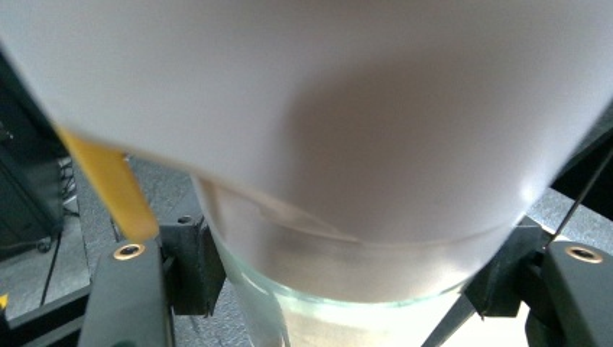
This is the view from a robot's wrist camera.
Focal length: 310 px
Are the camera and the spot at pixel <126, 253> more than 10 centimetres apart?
no
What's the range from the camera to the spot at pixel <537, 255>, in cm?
Looks like 7.4 centimetres.
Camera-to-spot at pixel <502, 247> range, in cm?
Estimated at 7.3 centimetres.
